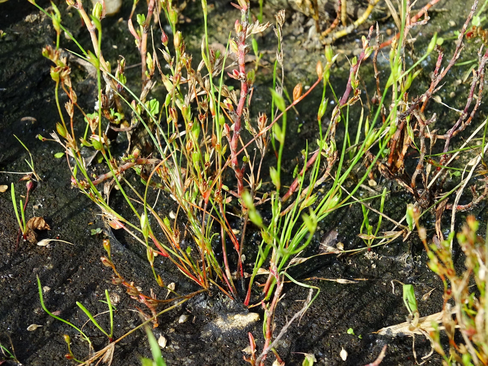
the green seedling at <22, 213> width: 0.1 inches
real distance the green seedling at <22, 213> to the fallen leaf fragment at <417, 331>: 4.6 inches
